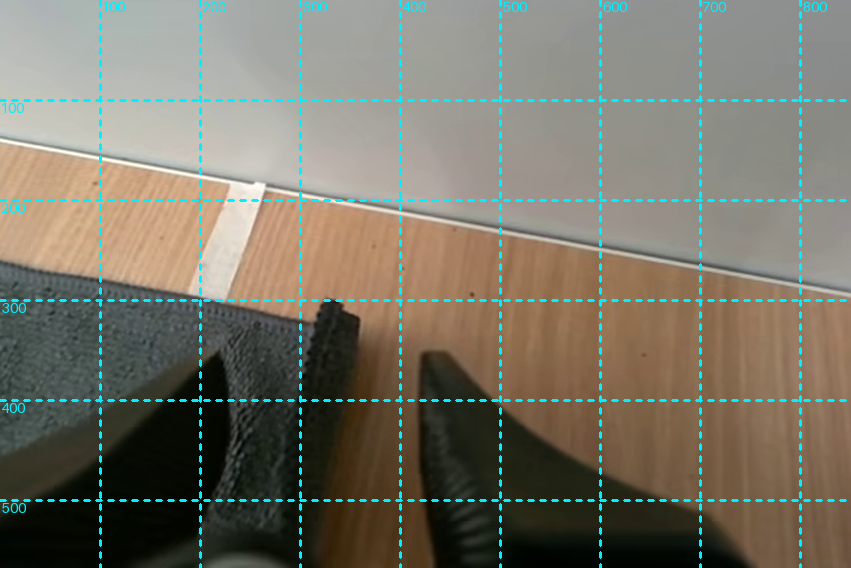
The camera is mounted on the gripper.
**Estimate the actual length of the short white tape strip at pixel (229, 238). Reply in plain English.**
3.6 centimetres, roughly.

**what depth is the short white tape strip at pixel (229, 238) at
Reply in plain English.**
I'd estimate 16.7 centimetres.

